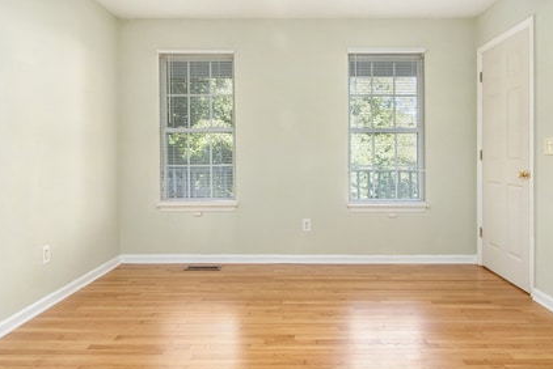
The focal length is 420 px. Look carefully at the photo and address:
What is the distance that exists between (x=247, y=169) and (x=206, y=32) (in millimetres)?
1445

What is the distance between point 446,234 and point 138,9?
12.2ft

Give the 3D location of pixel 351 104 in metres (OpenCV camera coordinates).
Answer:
(0.77, -0.82, 4.23)

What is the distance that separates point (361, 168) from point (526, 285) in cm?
178

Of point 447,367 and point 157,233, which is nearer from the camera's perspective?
point 447,367

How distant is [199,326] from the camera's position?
265cm

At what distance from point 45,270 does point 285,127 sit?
95.4 inches

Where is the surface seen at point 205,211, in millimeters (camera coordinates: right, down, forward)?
(-725, 274, 4261)

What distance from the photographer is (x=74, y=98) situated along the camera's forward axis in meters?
3.43

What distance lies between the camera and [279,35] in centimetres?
418

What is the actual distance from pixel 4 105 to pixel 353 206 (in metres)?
3.01

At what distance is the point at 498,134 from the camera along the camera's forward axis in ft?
12.0

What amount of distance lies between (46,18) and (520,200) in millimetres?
3854

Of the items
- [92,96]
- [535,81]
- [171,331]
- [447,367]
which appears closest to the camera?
[447,367]

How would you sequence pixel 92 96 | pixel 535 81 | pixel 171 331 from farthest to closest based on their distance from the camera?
1. pixel 92 96
2. pixel 535 81
3. pixel 171 331

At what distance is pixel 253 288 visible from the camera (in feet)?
11.2

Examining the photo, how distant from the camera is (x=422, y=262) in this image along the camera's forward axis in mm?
4176

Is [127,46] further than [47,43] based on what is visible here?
Yes

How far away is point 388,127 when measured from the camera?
4.24 metres

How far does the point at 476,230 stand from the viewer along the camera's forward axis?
13.6 ft

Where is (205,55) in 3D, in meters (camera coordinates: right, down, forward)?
(-0.73, -1.32, 4.27)

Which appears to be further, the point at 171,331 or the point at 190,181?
the point at 190,181

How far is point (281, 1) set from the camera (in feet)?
12.2
